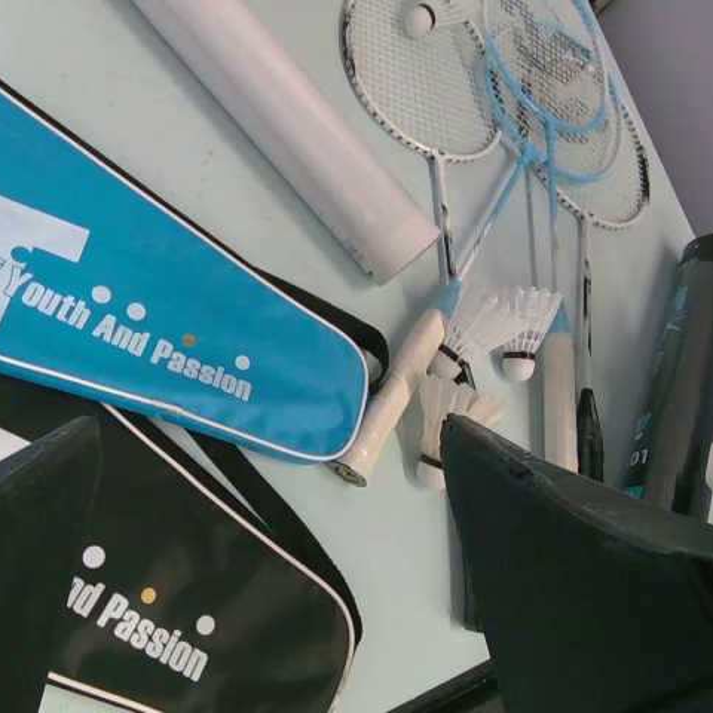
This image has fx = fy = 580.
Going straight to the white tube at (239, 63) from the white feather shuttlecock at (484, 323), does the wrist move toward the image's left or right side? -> left
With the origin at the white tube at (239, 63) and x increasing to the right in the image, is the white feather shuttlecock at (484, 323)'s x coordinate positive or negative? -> positive
